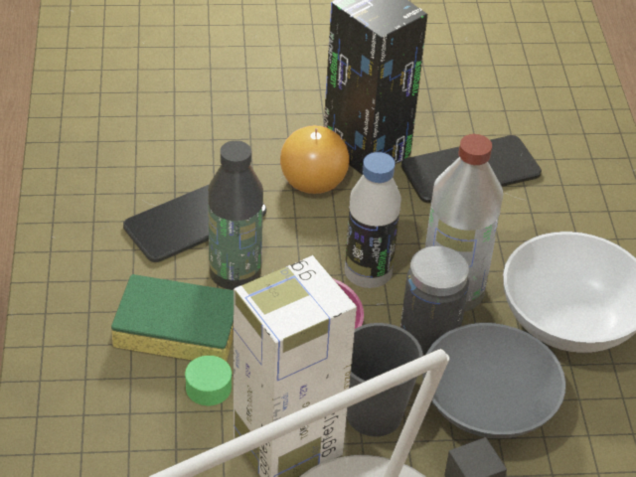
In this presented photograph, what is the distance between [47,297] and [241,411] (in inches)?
10.98

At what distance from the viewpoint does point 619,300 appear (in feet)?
4.742

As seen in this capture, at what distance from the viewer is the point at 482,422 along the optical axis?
4.397 feet

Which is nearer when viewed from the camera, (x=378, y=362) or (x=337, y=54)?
(x=378, y=362)

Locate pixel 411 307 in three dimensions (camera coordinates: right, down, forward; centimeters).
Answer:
(9.0, 6.6, 136.4)

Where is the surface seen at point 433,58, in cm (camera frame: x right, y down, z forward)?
(14.2, -22.1, 173.8)

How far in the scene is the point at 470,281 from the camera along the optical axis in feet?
4.637

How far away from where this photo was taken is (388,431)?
132.6cm

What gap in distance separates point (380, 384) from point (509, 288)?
1.231 ft

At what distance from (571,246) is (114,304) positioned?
0.472m

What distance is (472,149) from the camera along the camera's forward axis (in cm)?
132.1

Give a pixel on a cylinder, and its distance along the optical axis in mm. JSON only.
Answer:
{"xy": [208, 381], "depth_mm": 1336}

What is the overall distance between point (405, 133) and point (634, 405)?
1.325 feet

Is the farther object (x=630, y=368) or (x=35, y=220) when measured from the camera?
(x=35, y=220)

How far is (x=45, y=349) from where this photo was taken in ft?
4.545

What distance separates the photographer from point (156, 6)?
1.787 metres

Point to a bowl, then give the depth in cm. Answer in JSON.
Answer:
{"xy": [497, 381], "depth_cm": 137.7}

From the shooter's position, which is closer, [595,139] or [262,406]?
[262,406]

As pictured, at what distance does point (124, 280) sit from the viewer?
57.25 inches
